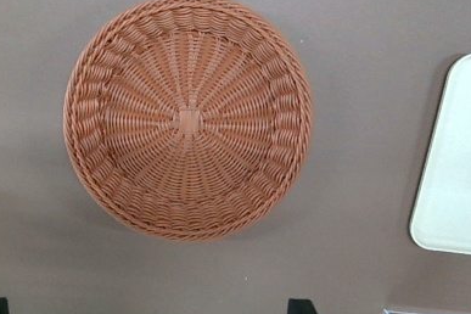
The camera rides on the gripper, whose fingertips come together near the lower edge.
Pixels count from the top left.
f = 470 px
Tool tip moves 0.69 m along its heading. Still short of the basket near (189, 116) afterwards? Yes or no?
No.
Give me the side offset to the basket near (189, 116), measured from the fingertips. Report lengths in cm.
About 1.7 cm right.
